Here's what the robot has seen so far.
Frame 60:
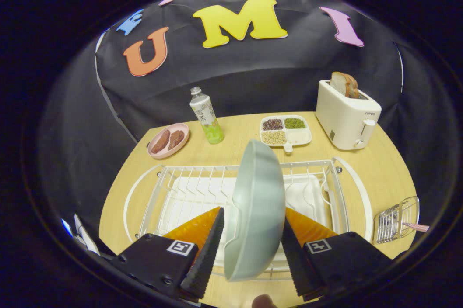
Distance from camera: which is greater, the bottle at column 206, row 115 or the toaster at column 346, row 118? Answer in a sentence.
The bottle is more distant.
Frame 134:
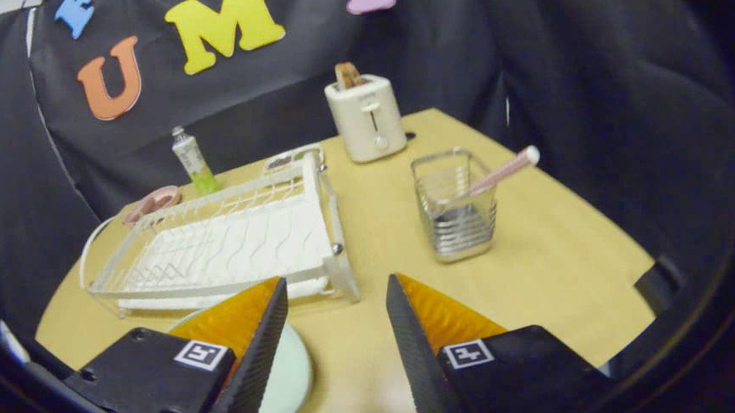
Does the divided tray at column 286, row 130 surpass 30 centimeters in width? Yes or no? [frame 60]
No
